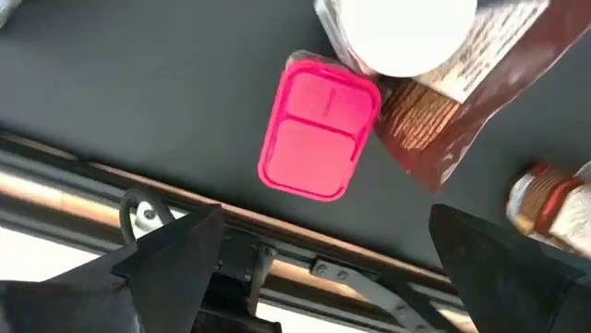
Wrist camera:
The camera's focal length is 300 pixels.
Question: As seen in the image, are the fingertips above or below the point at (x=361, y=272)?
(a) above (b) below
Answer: (a)

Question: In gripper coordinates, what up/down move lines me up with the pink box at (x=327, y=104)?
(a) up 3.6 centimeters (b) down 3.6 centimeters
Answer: (a)

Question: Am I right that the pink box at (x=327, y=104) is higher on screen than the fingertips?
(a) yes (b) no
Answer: (a)

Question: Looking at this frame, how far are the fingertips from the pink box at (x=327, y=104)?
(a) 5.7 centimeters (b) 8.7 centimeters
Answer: (a)

